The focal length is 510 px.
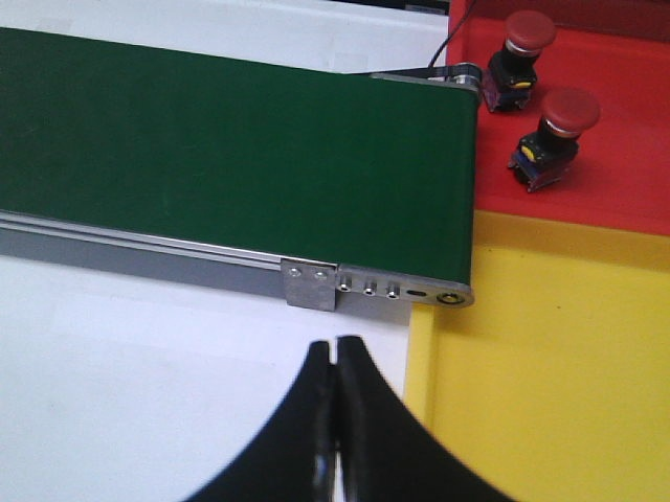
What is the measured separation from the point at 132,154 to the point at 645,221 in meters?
0.35

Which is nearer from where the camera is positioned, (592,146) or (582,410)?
(582,410)

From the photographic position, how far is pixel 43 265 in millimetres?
374

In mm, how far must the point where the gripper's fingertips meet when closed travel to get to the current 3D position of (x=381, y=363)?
235

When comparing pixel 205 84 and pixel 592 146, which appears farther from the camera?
pixel 592 146

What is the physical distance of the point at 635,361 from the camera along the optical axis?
1.125ft

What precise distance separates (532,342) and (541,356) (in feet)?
0.03

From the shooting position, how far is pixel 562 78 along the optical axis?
0.47 m

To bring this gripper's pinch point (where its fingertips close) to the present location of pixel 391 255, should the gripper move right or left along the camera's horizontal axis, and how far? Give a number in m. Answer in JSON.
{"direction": "right", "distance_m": 0.032}

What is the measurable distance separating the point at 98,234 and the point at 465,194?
22.6cm

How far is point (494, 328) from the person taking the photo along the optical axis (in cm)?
35.3

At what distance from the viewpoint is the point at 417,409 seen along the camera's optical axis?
0.30m

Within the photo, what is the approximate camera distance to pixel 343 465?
3.63 inches

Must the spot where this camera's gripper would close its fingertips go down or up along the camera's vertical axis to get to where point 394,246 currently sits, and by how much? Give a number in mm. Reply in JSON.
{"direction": "up", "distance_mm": 28}

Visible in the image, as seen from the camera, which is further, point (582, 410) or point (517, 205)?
point (517, 205)

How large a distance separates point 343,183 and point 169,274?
0.479 feet

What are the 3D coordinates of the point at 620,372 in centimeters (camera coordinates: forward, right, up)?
(33.9, 18.8, -8.7)

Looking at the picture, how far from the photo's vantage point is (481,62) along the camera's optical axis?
0.48 metres

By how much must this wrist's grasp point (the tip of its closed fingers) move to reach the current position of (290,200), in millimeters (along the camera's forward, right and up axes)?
(204, -29, 56)

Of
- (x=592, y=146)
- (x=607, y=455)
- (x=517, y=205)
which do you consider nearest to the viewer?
(x=607, y=455)

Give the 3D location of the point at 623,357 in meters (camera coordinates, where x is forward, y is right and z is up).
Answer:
(0.344, 0.193, -0.078)

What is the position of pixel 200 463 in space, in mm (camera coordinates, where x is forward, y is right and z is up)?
(313, -79, -136)

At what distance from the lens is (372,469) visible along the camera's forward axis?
0.07 metres

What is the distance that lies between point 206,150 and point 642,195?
1.091ft

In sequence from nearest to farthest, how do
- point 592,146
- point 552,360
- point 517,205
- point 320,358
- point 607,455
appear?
point 320,358 < point 607,455 < point 552,360 < point 517,205 < point 592,146

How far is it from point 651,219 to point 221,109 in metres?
0.31

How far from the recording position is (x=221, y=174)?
0.33 m
